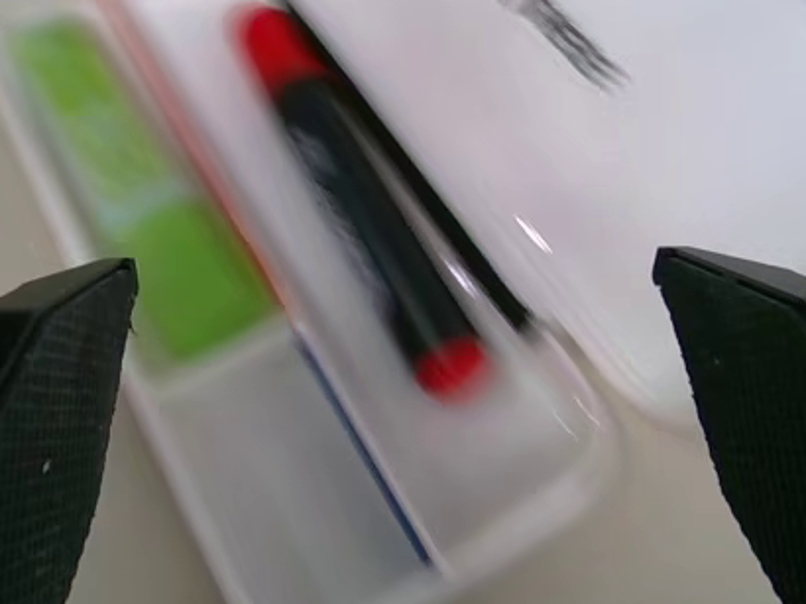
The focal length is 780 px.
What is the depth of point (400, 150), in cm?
21.2
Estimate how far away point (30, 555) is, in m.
0.068
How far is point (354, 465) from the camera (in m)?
0.171
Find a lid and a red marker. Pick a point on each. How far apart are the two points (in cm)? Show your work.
Lid: at (626, 61), depth ≈ 16.6 cm
Red marker: at (423, 317), depth ≈ 18.4 cm
Gap in the image plane ≈ 7.1 cm
Depth gap = 18.4 - 16.6 = 1.8 cm
Straight-line distance = √(gap in the image plane² + depth gap²) = √(7.1² + 1.8²) = 7.3 cm
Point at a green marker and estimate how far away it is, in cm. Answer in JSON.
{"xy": [115, 142], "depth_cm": 22.2}
